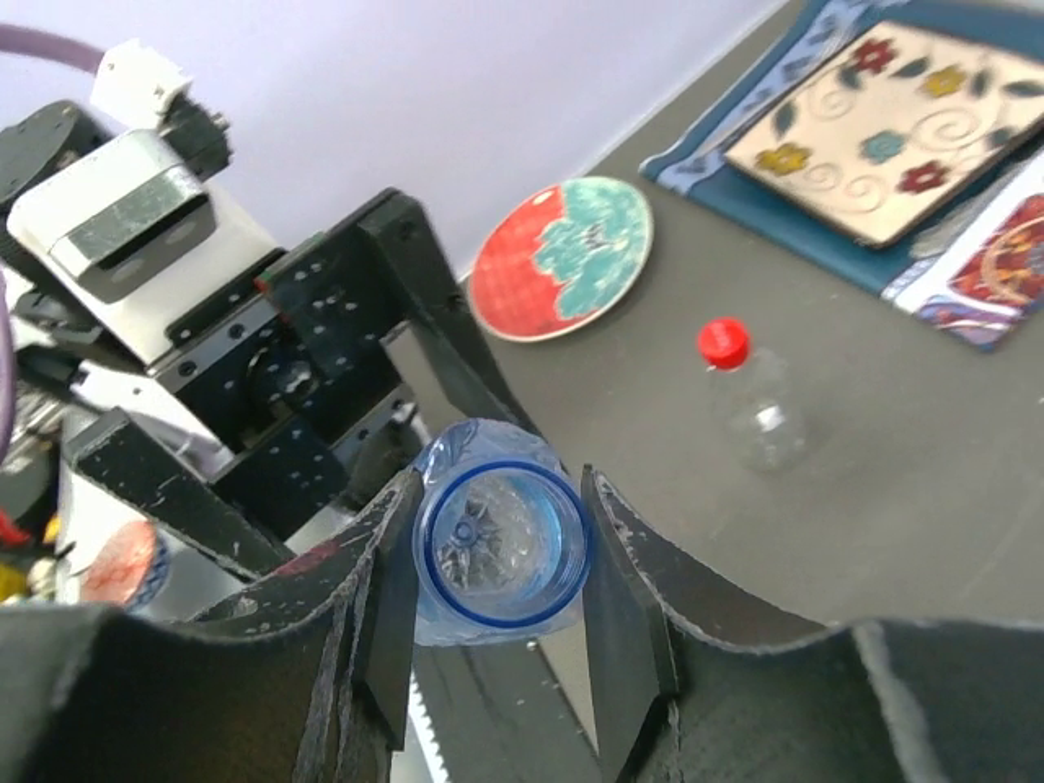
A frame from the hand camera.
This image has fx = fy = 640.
1. If the arm was aimed at the red cap located at (723, 341) but stopped at the bottle located at (501, 530), on which side of its target did it miss, left or right?
1. left 2. right
1
2. To focus on the bottle located at (501, 530) instead of the red cap located at (723, 341), should a photographer set the lens nearer or farther?
1. nearer 2. farther
1
3. Stretching a string straight from the camera to each, which of the red cap located at (723, 341) or the bottle located at (501, 530) needs more string?
1. the bottle 2. the red cap
2
4. Which side of the bottle located at (501, 530), right or left from the camera's view, is nearer to the red cap located at (723, 341) for a hand to reach in?
1. right 2. left
1
